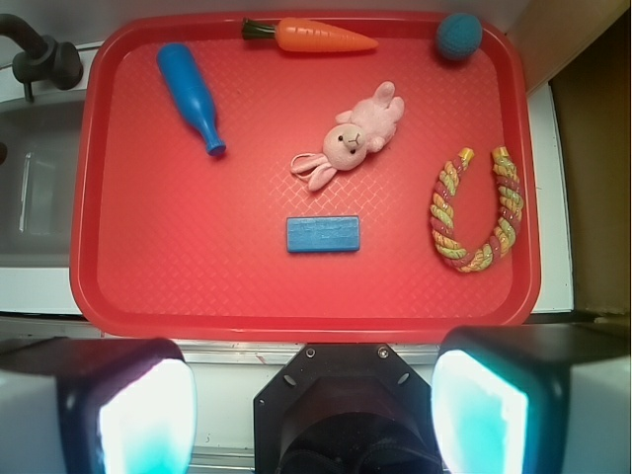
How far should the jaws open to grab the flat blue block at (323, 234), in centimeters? 3.1
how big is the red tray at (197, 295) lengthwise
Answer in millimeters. 424
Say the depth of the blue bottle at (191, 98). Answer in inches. 11.5
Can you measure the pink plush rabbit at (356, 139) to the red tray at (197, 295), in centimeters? 19.9
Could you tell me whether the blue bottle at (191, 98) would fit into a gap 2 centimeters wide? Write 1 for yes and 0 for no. 0
